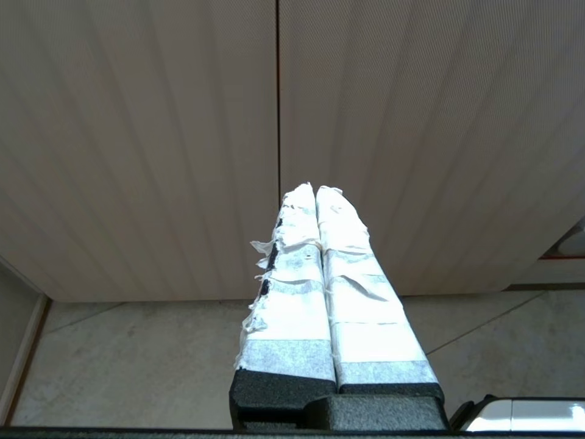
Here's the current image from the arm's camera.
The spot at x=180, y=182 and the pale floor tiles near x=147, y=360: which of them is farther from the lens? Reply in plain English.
The pale floor tiles near x=147, y=360 is the more distant one.
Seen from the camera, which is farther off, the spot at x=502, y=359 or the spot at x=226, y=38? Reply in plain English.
The spot at x=502, y=359 is further away.
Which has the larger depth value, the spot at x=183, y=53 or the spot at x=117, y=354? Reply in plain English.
The spot at x=117, y=354, I'd say.
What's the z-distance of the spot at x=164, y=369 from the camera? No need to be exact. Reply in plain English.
72cm.
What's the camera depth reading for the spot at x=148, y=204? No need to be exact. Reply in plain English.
It's roughly 49cm from the lens.
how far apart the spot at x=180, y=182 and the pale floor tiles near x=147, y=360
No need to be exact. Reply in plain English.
About 44cm.
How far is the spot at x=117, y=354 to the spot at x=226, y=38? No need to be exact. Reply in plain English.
Estimated: 65cm.
